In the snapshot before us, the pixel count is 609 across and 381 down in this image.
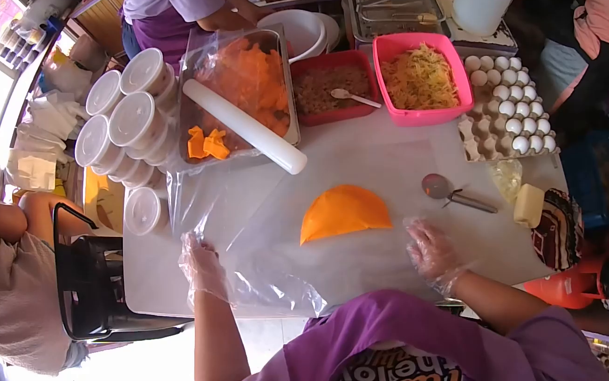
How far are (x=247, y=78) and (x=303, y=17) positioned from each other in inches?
18.13

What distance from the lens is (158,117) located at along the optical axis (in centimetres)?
50.6

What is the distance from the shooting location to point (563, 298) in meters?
0.705

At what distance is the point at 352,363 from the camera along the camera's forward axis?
0.775ft

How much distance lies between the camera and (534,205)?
18.59 inches

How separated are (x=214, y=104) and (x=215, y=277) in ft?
1.080

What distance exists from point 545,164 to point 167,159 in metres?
0.876

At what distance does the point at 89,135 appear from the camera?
480 millimetres

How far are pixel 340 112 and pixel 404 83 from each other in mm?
157

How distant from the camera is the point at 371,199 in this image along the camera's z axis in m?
0.572

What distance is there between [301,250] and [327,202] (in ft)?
0.370

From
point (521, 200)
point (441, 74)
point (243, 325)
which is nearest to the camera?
point (521, 200)

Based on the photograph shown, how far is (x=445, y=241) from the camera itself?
1.645ft

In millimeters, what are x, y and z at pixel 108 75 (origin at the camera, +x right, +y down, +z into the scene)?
(-460, -271, 510)

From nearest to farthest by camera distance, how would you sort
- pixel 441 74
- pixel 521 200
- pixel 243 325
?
pixel 521 200, pixel 441 74, pixel 243 325

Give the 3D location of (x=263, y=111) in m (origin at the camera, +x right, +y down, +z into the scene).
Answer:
(-0.093, -0.177, 0.624)

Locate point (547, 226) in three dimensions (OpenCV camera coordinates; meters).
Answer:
(0.556, 0.076, 0.479)

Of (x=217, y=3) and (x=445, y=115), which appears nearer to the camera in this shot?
(x=445, y=115)

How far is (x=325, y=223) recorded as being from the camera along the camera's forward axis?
573 millimetres

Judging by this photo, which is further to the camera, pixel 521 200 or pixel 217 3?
pixel 217 3

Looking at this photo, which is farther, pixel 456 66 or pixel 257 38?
pixel 257 38

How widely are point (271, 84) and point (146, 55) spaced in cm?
29.4

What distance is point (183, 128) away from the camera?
55.9 centimetres
